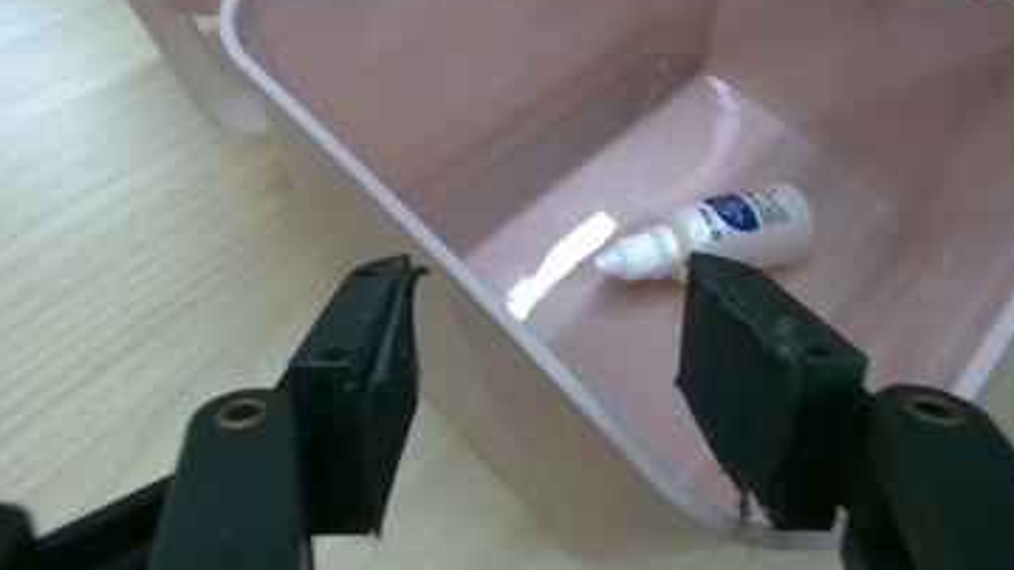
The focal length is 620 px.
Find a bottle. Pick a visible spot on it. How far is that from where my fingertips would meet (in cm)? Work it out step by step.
Where the fingertips would meet: at (554, 297), depth ≈ 11.4 cm
Bottle: at (749, 227), depth ≈ 22.7 cm
Ahead = object depth - fingertip depth = 22.7 - 11.4 = 11.3 cm
Right of the fingertips ≈ 8.2 cm
Down from the fingertips ≈ -1.9 cm
Straight-line distance = sqrt(ahead^2 + right^2 + down^2) = sqrt(11.3^2 + 8.2^2 + (-1.9)^2) = 14.1 cm
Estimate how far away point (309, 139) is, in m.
0.107
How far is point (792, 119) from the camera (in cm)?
28.7
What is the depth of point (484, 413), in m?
0.158
